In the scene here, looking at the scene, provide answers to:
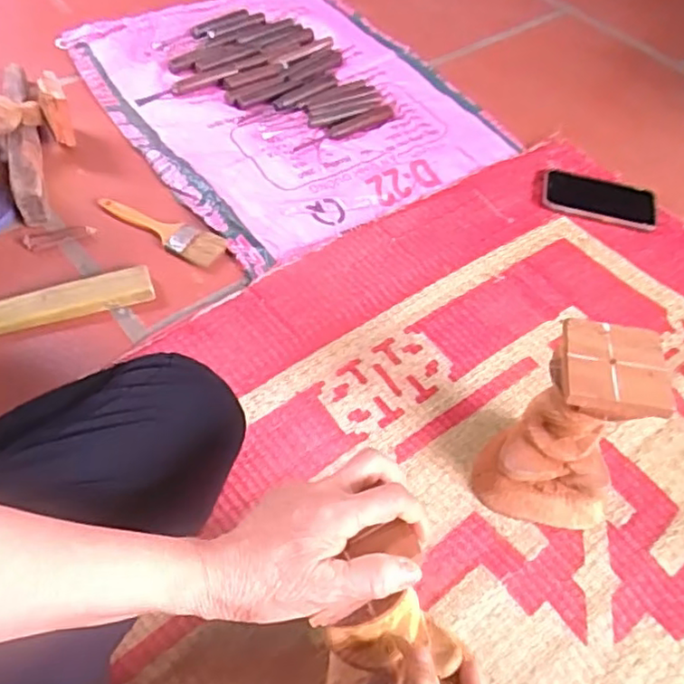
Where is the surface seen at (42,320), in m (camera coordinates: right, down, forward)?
(-0.320, -0.023, 0.668)

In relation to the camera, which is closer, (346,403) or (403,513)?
(403,513)

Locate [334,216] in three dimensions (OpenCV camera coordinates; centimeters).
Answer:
(-1.0, -15.8, 78.7)

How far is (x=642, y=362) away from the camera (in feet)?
1.561

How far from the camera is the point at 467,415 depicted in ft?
2.088

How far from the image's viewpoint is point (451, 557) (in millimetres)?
551

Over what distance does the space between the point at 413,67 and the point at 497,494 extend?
0.711 metres

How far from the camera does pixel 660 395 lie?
460 mm

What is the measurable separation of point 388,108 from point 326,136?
116 mm

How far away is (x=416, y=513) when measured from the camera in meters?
0.386

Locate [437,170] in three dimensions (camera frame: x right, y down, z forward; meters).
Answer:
(0.130, -0.233, 0.850)

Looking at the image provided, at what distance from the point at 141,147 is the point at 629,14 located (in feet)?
2.731

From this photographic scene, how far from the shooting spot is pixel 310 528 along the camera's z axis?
14.25 inches

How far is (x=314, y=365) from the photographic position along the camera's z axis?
2.156ft

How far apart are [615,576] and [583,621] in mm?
52

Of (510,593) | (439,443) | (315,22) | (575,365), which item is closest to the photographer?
(575,365)

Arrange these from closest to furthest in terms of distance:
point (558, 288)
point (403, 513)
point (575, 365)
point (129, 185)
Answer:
1. point (403, 513)
2. point (575, 365)
3. point (558, 288)
4. point (129, 185)

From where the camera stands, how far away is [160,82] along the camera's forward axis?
0.936 meters

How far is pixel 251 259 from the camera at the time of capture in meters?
0.737

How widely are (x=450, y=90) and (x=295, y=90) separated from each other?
0.238m

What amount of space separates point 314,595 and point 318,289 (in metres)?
0.418

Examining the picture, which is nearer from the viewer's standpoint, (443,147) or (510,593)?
(510,593)

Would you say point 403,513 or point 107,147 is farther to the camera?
point 107,147
